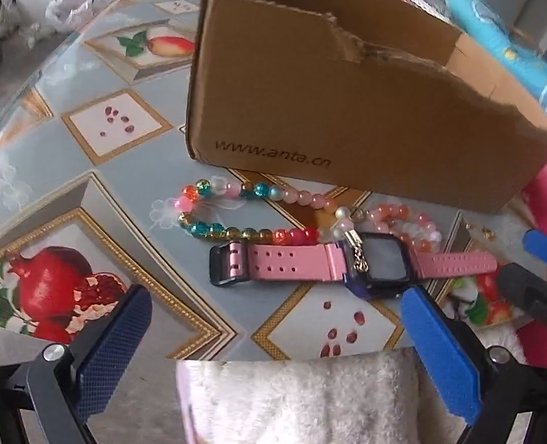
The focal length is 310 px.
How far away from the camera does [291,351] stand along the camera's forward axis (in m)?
0.152

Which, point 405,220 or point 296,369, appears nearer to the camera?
point 296,369

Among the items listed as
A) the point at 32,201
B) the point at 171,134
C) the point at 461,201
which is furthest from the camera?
the point at 461,201

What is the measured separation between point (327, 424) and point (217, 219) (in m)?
0.137

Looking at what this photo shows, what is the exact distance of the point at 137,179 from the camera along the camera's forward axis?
0.186m

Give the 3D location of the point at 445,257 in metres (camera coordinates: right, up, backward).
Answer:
(0.132, -0.029, -0.210)

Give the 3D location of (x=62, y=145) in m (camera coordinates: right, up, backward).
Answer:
(-0.154, 0.053, -0.183)

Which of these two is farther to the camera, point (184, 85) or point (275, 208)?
point (184, 85)

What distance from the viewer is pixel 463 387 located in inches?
2.52

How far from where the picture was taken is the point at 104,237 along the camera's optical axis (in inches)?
6.23

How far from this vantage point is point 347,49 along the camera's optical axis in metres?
0.135

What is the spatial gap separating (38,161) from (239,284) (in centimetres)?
16.6

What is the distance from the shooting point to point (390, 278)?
173 millimetres

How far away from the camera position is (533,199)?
0.349m

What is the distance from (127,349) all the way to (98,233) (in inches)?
3.64

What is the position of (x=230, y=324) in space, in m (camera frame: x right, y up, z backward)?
(-0.022, -0.053, -0.152)

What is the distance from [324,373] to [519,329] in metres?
0.213

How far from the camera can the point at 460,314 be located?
0.189 metres

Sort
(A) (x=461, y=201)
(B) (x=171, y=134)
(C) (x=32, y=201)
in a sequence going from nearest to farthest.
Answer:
1. (C) (x=32, y=201)
2. (B) (x=171, y=134)
3. (A) (x=461, y=201)

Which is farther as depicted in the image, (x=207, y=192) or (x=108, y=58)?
(x=108, y=58)

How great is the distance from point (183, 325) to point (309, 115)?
0.135 metres

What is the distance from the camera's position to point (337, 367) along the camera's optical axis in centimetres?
16.0
